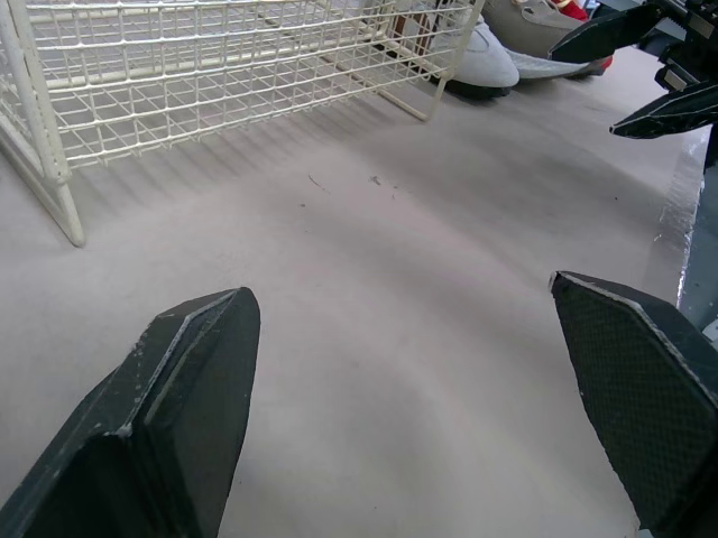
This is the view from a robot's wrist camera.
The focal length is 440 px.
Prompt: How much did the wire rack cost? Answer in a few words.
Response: The photo can't show that.

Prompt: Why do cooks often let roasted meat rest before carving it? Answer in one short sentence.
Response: Resting helps the meat keep more of its juices when it is cut.

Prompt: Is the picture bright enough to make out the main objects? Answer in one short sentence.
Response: Yes, the scene is lit well enough to see the main objects clearly.

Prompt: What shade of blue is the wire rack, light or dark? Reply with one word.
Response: White

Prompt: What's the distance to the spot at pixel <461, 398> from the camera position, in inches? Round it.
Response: around 6 in

